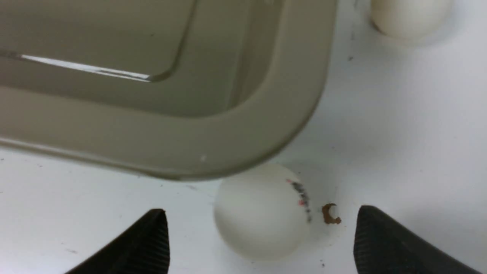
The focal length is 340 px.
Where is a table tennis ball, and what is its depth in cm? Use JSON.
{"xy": [263, 213], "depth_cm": 16.5}
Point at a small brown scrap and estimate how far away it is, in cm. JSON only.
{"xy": [330, 220], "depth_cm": 16.5}
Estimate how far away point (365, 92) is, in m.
0.191
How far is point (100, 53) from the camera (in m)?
0.187
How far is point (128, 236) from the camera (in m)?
0.094
